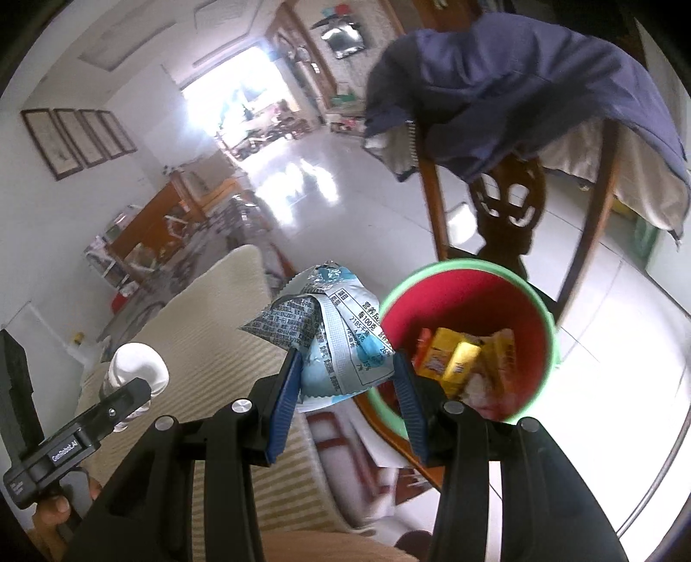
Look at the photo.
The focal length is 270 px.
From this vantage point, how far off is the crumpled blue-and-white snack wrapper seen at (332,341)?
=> The depth is 105 millimetres.
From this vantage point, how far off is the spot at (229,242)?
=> The depth is 550 millimetres.
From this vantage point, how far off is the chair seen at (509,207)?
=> The depth is 400 millimetres.
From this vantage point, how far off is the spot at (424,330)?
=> The depth is 398 millimetres.
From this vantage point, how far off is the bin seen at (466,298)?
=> The depth is 381 millimetres.
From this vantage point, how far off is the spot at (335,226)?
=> The depth is 1831 millimetres.
